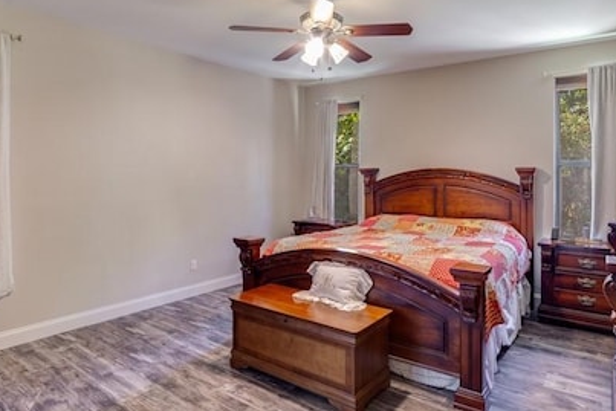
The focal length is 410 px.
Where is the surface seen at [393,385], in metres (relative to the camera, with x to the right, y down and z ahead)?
(0.58, 1.18, 2.75)

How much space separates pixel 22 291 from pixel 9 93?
160 centimetres

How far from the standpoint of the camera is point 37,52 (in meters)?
3.62

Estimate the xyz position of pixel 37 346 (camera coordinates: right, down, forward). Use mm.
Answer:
(-2140, 1111, 3600)

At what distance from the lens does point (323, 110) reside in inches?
226

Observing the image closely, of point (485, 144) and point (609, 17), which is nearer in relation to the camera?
point (609, 17)

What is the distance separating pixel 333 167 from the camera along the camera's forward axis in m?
5.68

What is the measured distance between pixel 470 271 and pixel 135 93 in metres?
3.63

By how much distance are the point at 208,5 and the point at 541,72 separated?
333 cm

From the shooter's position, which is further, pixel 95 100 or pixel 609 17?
pixel 95 100

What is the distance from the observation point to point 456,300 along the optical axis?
98.7 inches

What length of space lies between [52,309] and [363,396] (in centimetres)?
288

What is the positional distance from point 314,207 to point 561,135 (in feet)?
10.5

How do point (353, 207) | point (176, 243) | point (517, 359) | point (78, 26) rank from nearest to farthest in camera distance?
point (517, 359)
point (78, 26)
point (176, 243)
point (353, 207)

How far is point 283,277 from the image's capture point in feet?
11.3

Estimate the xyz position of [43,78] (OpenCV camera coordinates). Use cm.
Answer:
(-222, -109, 368)

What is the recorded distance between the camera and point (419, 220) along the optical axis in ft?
14.7

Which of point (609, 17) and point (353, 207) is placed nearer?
point (609, 17)

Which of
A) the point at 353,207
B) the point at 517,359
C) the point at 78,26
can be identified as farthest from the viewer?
the point at 353,207

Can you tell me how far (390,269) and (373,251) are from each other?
1.11 feet

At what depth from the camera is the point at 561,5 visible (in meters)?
2.89

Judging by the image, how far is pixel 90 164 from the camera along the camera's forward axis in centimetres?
403

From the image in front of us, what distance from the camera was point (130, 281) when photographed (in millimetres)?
4384
